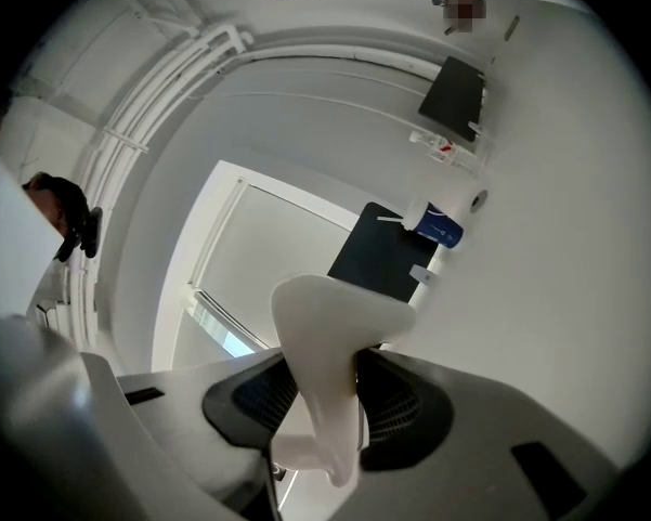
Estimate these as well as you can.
Q1. Can you tell how far the point at [353, 129] is from the camera?
A1. 598 mm.

Q2. What's farther from the viewpoint: the point at [381, 125] or the point at [446, 245]?
A2. The point at [381, 125].

Q3. Using depth, how far is the point at [229, 226] from the point at [446, 245]?
A3. 981 mm.

Q4. By how much does the camera's distance to the point at [229, 226] exceed its distance to the point at [301, 144]?
A4. 210 mm.

